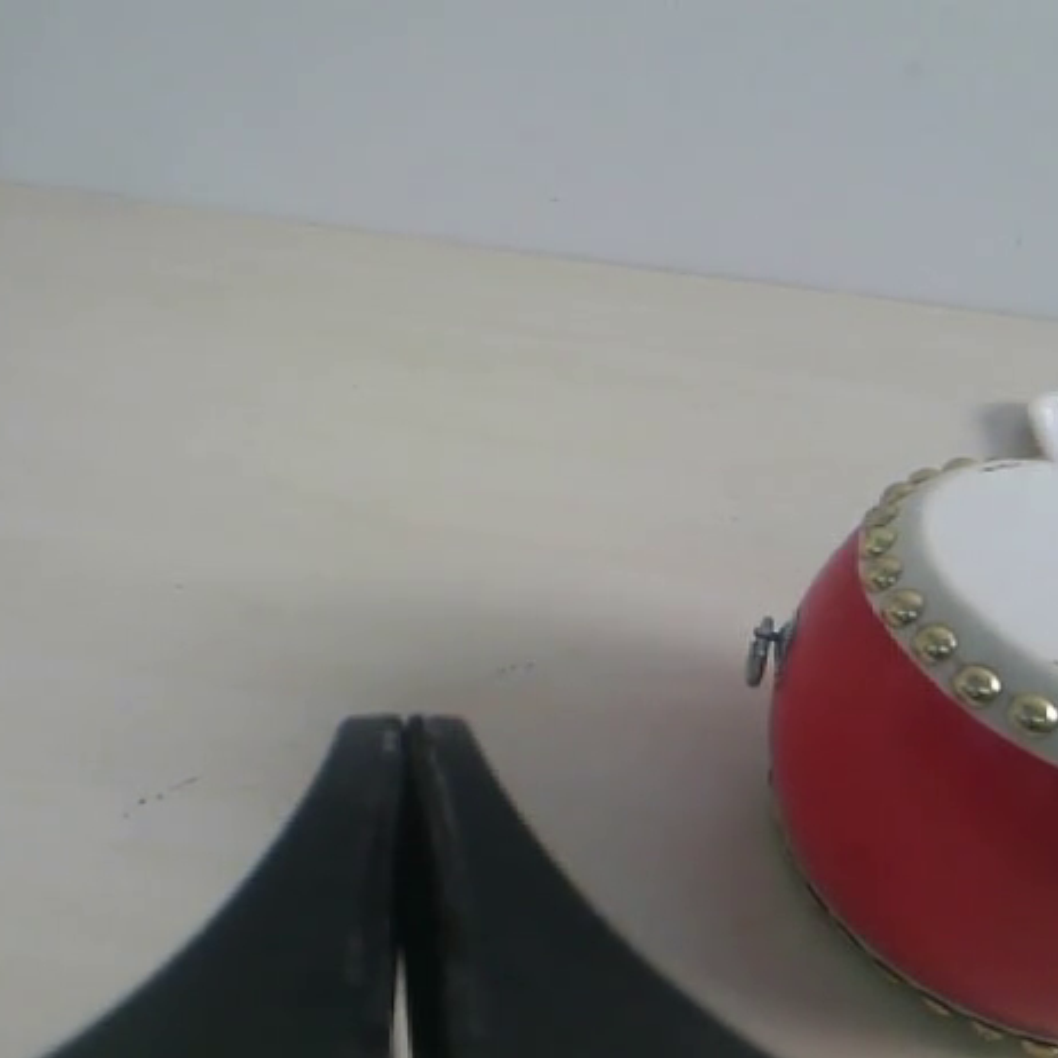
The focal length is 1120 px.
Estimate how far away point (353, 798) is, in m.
0.10
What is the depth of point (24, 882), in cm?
29.9
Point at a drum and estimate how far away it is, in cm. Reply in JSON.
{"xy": [969, 788], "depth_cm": 24.7}
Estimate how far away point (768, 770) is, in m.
0.35
